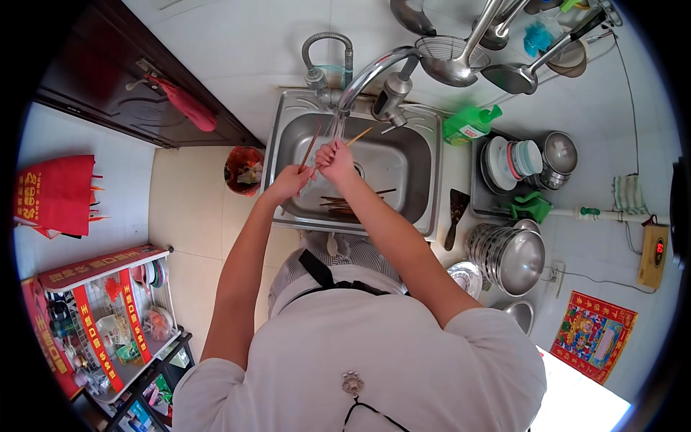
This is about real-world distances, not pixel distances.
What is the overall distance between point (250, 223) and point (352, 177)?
21.9 centimetres

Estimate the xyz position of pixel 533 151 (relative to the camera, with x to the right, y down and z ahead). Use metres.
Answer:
(0.617, -0.211, 0.535)

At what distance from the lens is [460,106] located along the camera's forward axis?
0.564 m

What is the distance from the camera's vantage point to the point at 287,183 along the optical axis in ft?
1.358

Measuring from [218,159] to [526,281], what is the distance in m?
1.686

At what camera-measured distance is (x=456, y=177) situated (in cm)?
68.6

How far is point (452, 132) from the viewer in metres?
0.620

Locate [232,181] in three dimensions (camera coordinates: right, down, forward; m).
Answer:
(-0.665, -0.183, 1.097)

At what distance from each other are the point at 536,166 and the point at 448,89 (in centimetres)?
41.6

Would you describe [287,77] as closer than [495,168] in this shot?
Yes

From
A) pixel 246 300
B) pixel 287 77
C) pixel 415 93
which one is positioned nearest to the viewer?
pixel 246 300

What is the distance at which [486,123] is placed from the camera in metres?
0.494

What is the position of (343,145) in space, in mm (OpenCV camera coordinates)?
(-19, -158, 498)

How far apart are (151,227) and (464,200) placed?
212.0 centimetres

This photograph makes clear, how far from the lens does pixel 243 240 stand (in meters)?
0.350

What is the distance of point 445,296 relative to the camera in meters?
0.264

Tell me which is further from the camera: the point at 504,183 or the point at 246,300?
the point at 504,183

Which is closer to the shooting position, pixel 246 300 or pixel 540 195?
pixel 246 300

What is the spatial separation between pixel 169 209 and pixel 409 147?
1.688 meters

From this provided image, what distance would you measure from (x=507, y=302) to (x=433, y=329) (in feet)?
2.387

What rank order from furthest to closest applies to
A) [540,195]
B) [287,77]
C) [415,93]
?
[540,195] > [415,93] > [287,77]

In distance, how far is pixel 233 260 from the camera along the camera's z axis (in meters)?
0.334

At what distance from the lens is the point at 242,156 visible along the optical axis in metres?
1.125
